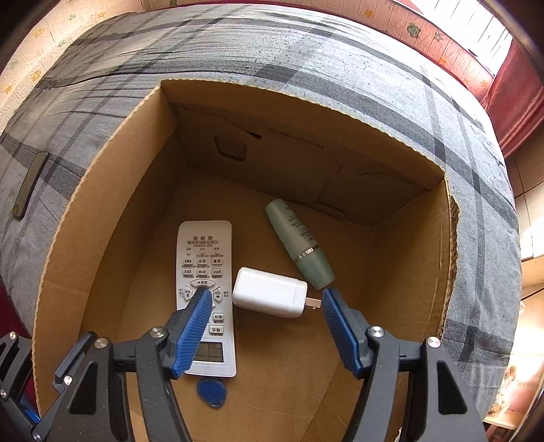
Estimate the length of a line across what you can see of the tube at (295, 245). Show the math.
Physical size: about 2.5 cm
Endpoints: (287, 251), (312, 235)
Size in pixels = sqrt((312 - 287)^2 + (251 - 235)^2) = 30 px
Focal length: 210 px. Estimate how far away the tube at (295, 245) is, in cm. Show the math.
Distance = focal length * physical size / size in pixels = 210 * 2.5 / 30 = 17.5 cm
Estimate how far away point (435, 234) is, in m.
0.101
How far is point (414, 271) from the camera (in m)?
0.112
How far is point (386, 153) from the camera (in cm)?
11.1
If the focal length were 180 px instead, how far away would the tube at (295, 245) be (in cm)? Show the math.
Distance = focal length * physical size / size in pixels = 180 * 2.5 / 30 = 15.0 cm
